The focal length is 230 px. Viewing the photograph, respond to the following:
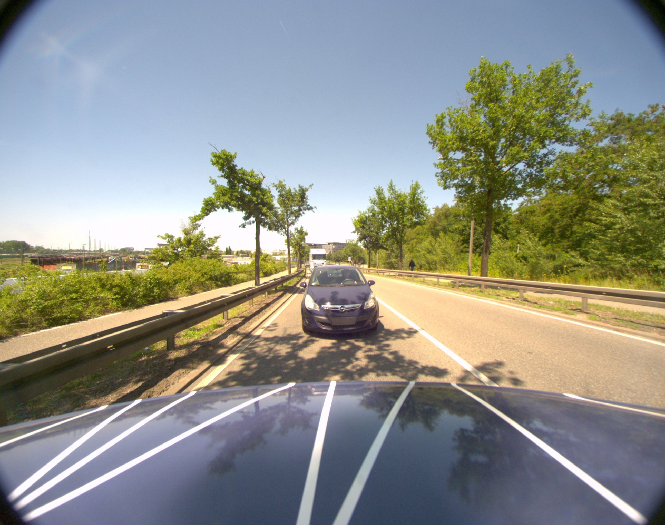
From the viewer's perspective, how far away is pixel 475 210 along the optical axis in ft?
35.1

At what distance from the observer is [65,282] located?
6470mm

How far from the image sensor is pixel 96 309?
6.62 metres

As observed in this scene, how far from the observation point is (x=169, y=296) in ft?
29.9

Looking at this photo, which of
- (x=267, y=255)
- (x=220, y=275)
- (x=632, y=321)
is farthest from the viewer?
(x=267, y=255)

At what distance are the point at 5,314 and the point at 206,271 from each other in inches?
328

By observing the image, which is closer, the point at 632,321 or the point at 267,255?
the point at 632,321

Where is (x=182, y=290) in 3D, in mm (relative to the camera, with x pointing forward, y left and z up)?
(10105, 6556, -1087)

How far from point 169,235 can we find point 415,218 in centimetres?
1995

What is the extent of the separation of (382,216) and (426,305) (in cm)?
1593

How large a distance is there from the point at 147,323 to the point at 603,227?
20321 millimetres

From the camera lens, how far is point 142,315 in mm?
7077

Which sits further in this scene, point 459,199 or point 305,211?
point 305,211

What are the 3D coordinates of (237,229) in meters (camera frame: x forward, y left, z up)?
(10.40, 4.31, 1.60)

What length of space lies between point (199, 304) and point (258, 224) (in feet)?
13.9

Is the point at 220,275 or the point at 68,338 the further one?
the point at 220,275

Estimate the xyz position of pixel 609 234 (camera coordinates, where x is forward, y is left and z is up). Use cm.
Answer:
(1104, -1303, 143)

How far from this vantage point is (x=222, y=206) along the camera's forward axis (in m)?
9.34

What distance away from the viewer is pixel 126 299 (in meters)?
7.23

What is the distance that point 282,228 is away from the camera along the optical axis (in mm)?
22244

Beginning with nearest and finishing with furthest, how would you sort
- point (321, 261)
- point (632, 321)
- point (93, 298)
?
point (632, 321)
point (93, 298)
point (321, 261)

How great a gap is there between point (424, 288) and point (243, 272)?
42.8 feet

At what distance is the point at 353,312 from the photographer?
4629mm
